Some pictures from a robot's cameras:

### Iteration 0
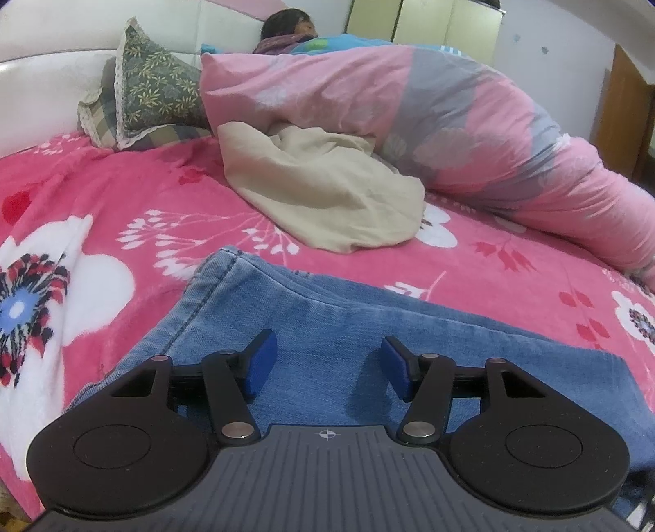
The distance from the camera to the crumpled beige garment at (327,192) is 35.1 centimetres.
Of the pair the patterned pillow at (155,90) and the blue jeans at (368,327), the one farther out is the patterned pillow.

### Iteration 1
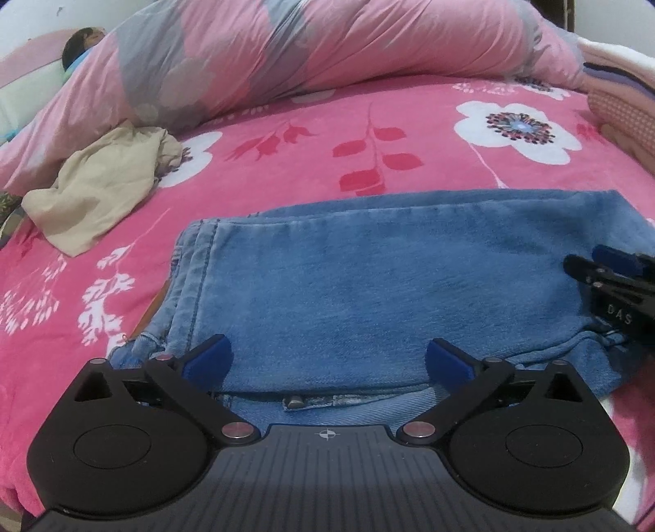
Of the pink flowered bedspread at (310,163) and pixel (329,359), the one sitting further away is the pink flowered bedspread at (310,163).
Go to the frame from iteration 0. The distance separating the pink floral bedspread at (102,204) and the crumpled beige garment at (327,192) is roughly 26.3 centimetres.
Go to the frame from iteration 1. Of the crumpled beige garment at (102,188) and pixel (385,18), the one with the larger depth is pixel (385,18).

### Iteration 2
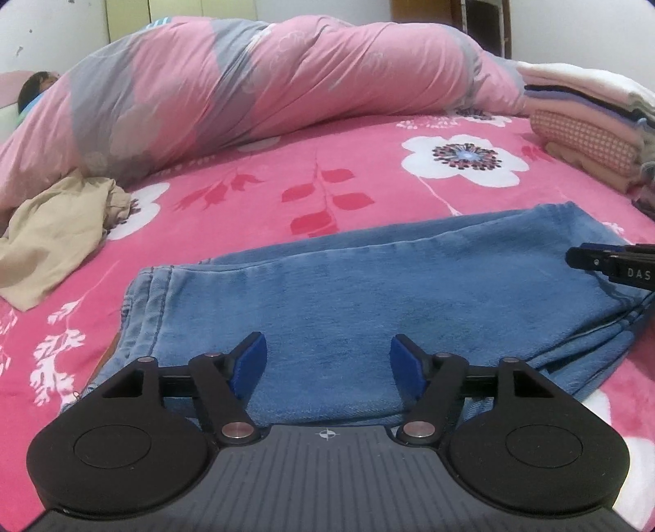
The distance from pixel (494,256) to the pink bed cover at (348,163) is 29.8 centimetres.
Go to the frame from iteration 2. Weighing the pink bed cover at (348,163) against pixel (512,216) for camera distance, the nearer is pixel (512,216).

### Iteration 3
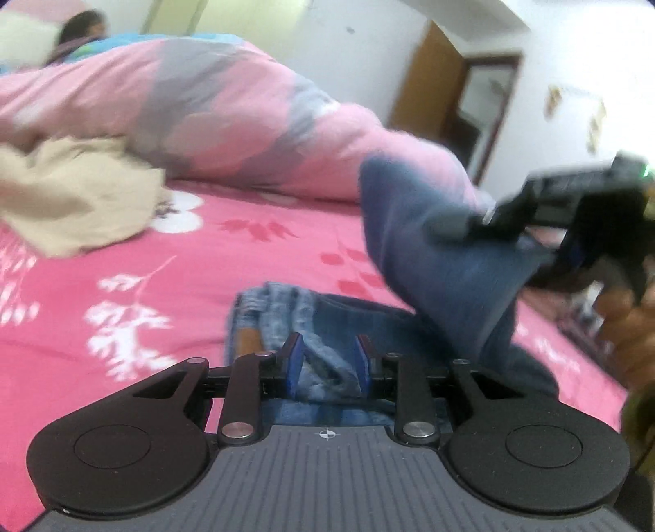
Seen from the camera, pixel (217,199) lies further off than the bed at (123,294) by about 34.8 centimetres.
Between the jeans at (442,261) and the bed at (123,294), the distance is 26.4 centimetres.
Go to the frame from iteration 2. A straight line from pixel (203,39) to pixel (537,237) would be 59.4 centimetres long.
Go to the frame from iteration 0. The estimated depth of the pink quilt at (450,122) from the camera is 46.0 centimetres.
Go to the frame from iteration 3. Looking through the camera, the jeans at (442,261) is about 18.4 centimetres away.
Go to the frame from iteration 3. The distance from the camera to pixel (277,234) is 51.7 centimetres.
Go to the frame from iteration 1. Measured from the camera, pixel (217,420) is 6.2 centimetres away.
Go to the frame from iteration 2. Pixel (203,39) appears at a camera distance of 40.4 centimetres.
